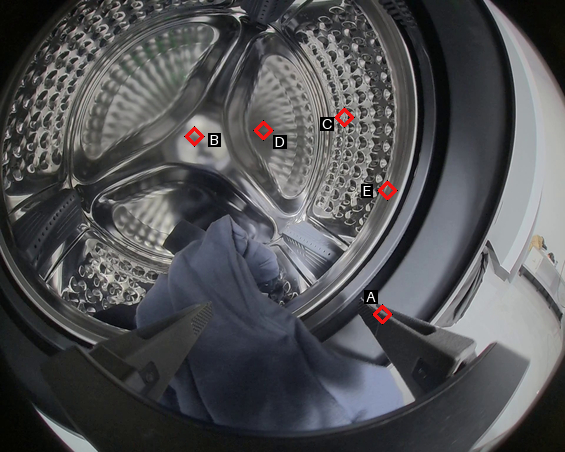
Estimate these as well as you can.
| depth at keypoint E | 0.12 meters. |
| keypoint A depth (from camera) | 0.06 meters. |
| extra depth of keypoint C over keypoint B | 0.05 meters. |
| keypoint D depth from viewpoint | 0.24 meters. |
